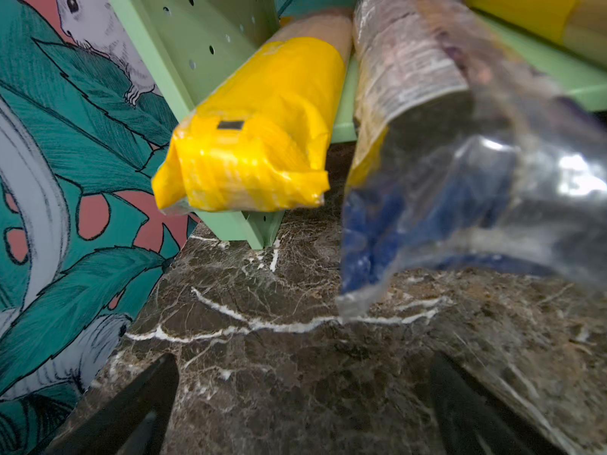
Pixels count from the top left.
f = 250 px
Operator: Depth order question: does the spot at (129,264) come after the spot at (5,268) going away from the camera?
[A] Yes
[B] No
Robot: A
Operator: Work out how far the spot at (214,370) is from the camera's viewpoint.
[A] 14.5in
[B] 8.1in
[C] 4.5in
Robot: B
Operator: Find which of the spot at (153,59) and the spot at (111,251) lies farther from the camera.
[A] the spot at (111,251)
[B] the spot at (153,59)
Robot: A
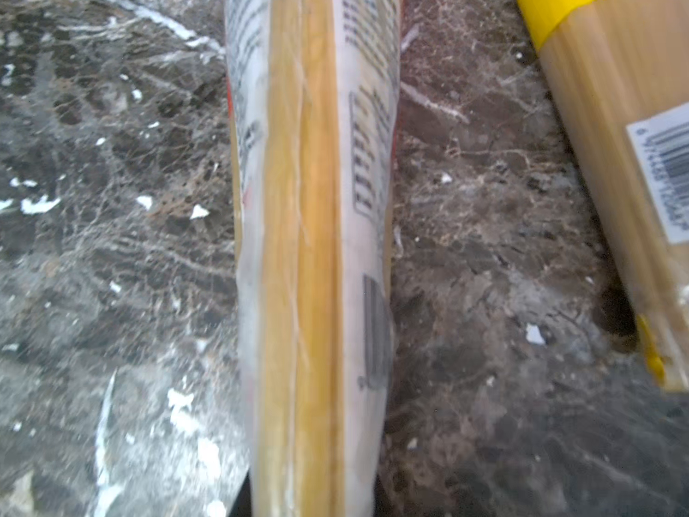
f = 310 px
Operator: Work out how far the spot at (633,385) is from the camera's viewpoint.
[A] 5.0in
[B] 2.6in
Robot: A
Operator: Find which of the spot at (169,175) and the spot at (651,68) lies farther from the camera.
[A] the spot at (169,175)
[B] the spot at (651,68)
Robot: A
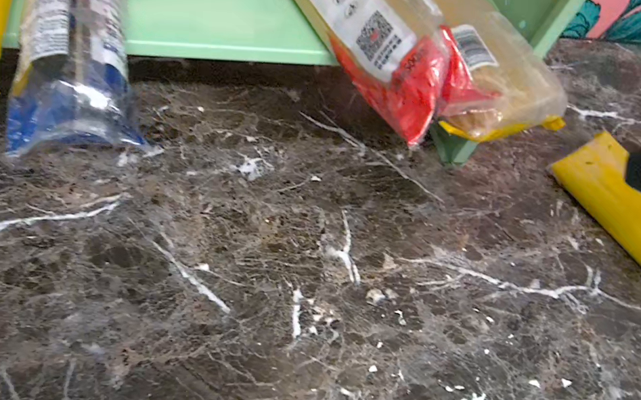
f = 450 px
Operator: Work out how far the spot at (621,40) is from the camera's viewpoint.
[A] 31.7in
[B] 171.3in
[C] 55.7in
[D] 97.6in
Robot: A
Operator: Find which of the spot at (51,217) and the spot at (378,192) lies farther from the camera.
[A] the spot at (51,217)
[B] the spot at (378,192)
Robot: B
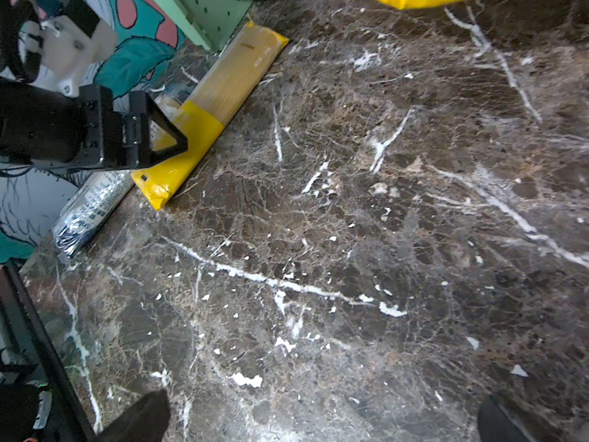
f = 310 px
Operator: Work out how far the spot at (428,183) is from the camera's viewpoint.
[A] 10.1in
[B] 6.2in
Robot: A
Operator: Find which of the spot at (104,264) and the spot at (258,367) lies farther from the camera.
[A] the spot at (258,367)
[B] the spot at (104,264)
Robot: B
